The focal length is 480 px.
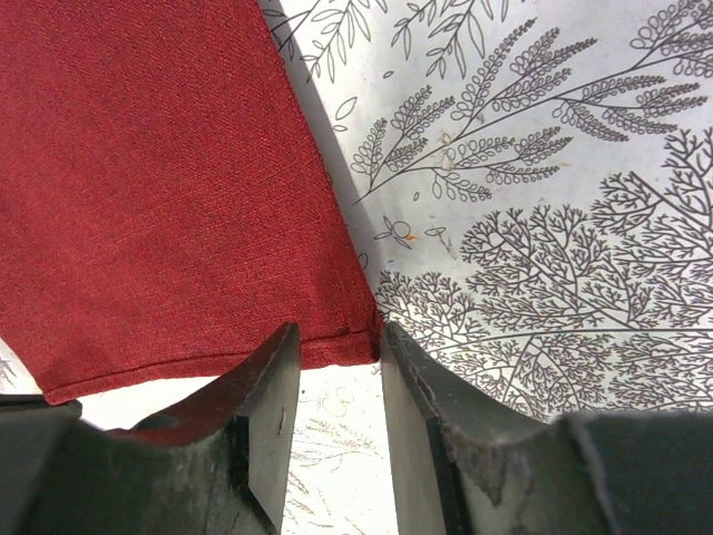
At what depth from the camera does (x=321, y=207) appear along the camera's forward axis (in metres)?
0.157

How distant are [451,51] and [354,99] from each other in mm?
30

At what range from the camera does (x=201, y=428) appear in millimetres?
69

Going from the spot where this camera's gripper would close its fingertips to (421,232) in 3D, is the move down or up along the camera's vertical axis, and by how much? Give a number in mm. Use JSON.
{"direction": "up", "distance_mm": 31}

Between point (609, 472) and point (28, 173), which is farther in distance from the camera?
point (28, 173)

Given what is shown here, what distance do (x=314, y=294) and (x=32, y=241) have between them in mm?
168

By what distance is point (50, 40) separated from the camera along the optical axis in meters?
0.173

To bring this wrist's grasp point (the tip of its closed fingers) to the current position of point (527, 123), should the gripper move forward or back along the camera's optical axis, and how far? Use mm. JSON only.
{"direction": "back", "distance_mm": 28}

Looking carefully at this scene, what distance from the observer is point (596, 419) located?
3.4cm

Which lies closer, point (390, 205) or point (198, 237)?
point (390, 205)

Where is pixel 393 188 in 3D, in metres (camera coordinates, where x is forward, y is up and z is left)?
(0.146, 0.024, -0.011)

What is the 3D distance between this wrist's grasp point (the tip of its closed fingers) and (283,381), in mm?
44

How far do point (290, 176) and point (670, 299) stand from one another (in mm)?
113

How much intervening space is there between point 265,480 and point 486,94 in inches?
4.02

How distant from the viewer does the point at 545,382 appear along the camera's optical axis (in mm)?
154

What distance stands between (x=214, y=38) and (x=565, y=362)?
0.472 ft

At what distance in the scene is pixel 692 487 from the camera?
0.102ft

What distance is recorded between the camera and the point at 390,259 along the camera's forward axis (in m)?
0.157

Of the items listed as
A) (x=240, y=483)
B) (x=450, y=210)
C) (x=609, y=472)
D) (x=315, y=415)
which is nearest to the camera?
(x=609, y=472)

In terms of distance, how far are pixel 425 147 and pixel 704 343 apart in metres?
0.090

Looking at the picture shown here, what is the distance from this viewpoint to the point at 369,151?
143 millimetres

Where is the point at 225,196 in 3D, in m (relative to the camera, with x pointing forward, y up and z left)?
(0.172, 0.025, 0.047)

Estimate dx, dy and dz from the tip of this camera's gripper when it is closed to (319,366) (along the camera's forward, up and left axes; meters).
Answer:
(0.039, -0.019, 0.009)

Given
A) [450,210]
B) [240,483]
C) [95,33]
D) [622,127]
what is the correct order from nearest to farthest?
[240,483] → [622,127] → [450,210] → [95,33]

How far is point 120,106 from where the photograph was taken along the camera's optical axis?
0.573ft

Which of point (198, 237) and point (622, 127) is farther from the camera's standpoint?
point (198, 237)

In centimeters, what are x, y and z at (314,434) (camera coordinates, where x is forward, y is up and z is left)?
(22.0, -7.7, 1.9)
